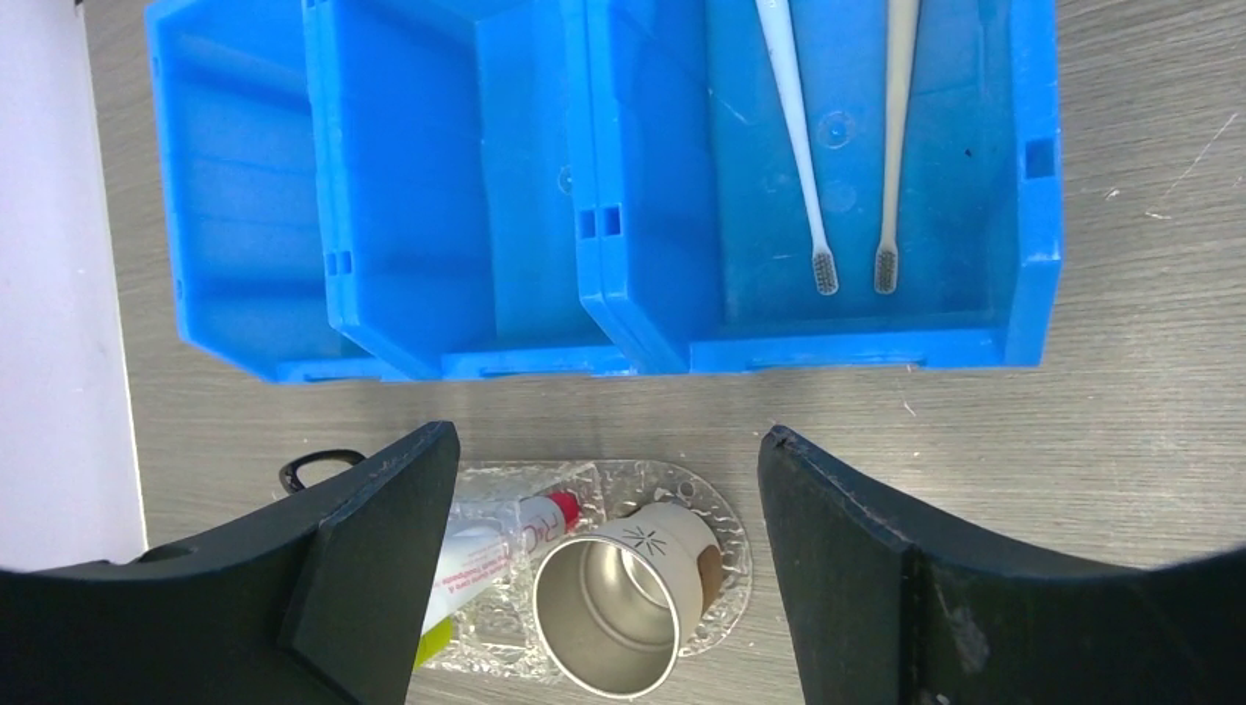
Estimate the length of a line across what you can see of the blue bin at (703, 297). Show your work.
Physical size ≈ 15.2 cm
Edge pixels: (597, 186), (1060, 186)
Size in pixels = 1060 - 597 = 463 px
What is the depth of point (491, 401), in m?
0.425
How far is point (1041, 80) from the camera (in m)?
0.182
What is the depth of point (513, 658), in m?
0.324
